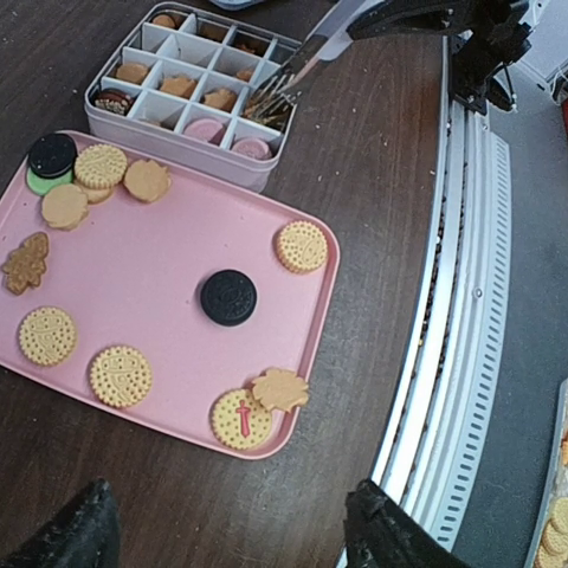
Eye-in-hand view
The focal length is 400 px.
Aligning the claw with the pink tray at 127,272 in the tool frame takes 0.088 metres left and 0.029 metres down.
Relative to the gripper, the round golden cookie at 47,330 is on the left.
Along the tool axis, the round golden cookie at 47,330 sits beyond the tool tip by 0.192 metres.
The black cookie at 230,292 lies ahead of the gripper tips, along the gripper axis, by 0.235 metres.
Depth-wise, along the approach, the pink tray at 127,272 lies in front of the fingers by 0.241 metres.
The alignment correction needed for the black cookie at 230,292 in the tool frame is 0.002 metres left and 0.044 metres down.
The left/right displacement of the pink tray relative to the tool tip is 0.088 metres left.
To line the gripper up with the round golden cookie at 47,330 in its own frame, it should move 0.146 metres left and 0.058 metres down.
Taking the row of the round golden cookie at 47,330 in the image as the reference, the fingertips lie below it.
